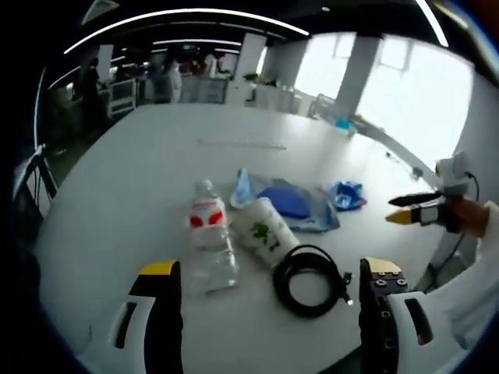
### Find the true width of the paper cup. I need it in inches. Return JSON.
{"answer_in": 2.6}

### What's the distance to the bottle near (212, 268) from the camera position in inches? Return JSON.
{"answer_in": 7.3}

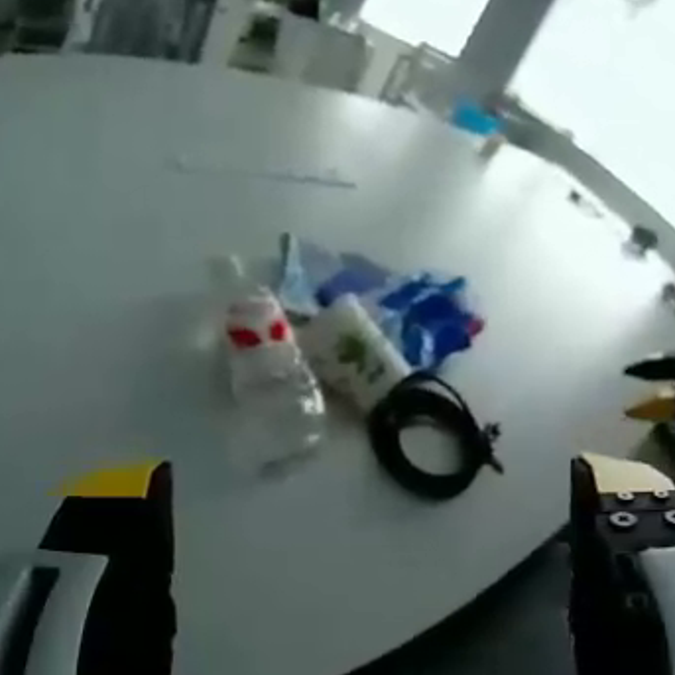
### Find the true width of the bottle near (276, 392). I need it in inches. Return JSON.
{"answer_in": 2.1}

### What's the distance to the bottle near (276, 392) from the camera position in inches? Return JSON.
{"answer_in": 11.0}

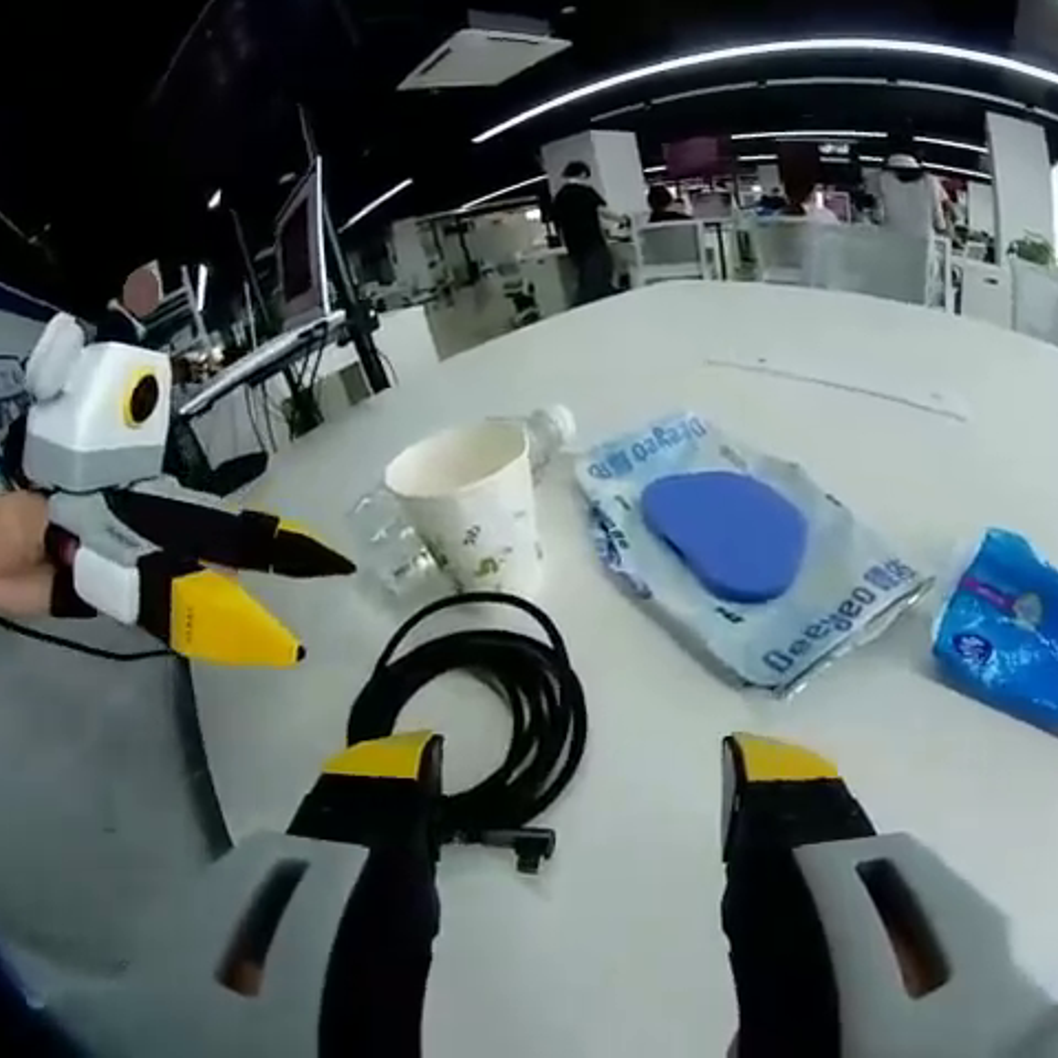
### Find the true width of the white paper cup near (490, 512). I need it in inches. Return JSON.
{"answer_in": 2.2}

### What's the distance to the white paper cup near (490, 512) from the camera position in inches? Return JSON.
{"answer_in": 7.6}

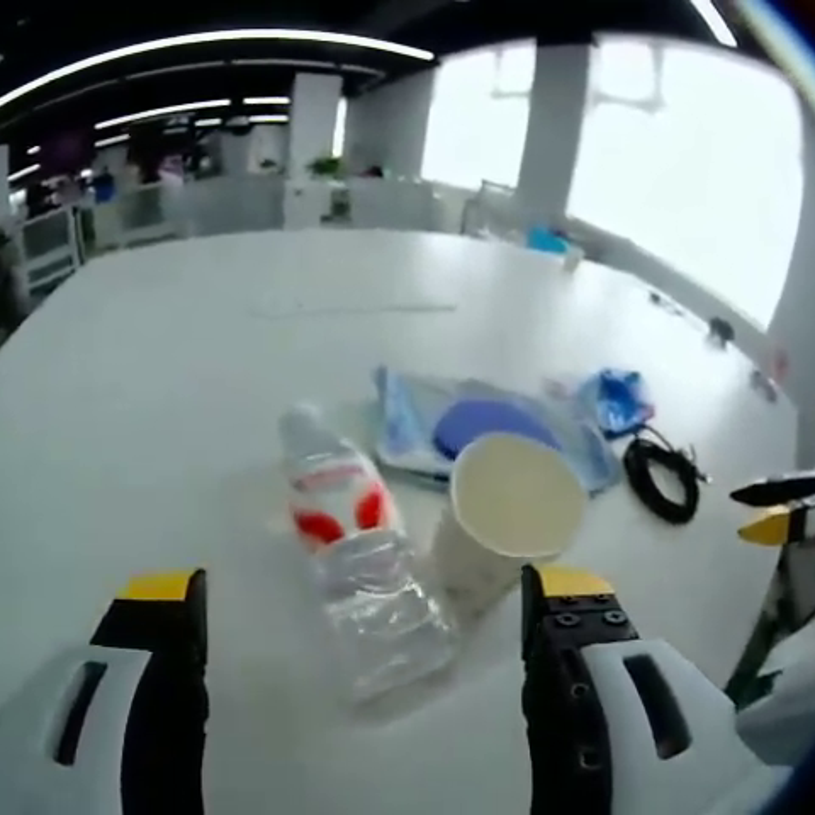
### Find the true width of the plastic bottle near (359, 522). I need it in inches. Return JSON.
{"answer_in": 1.8}

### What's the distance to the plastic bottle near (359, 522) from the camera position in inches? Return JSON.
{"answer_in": 6.1}

